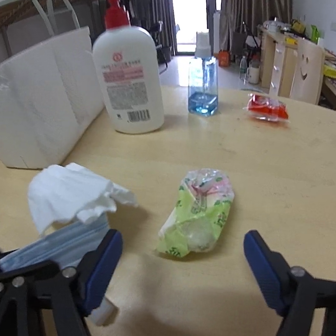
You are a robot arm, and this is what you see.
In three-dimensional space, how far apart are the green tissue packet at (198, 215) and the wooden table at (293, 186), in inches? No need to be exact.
I get 5 in.

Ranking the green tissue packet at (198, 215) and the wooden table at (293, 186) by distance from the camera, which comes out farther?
The wooden table, by depth.

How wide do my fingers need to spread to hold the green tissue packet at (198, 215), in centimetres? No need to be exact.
My estimate is 4 cm.

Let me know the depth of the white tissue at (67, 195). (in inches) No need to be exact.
That's 5 in.

